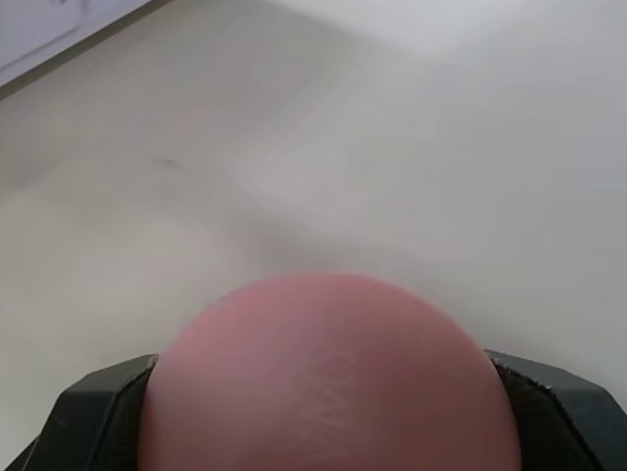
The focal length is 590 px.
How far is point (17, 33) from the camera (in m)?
0.145
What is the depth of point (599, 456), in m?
0.063
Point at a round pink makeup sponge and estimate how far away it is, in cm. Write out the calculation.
Pixel: (330, 465)
Edge pixels: (139, 459), (518, 459)
Apparent size = 518 - 139 = 379 px
Real size ≈ 5.0 cm
Depth = focal length · real size / apparent size = 590 · 5.0 / 379 = 7.8 cm
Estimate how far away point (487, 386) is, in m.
0.081
